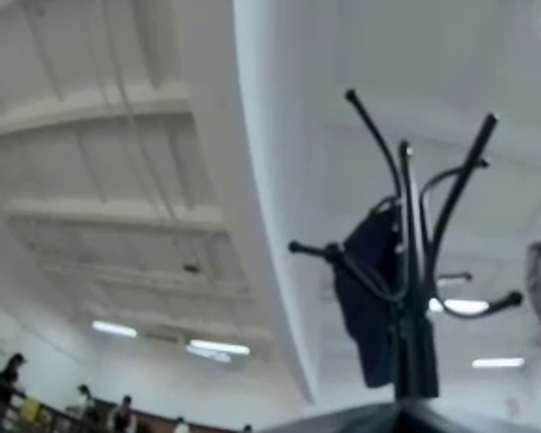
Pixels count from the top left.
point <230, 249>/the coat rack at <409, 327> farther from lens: Point <230, 249>
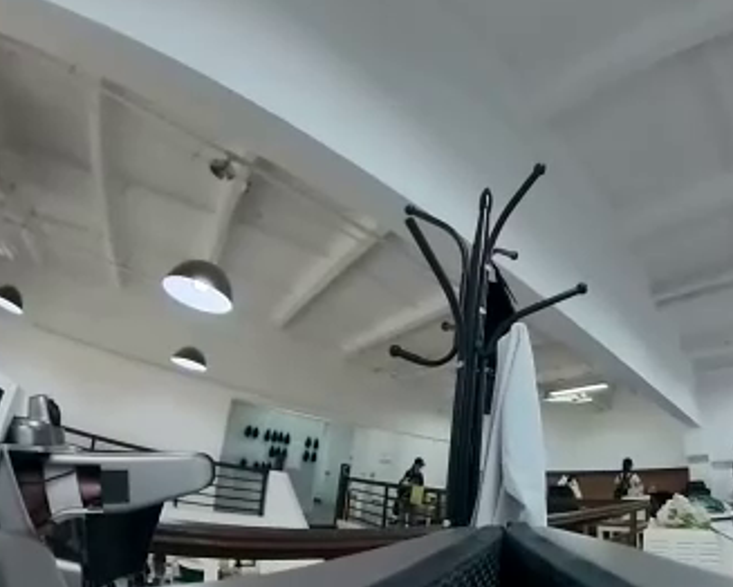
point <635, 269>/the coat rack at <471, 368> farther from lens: Point <635, 269>
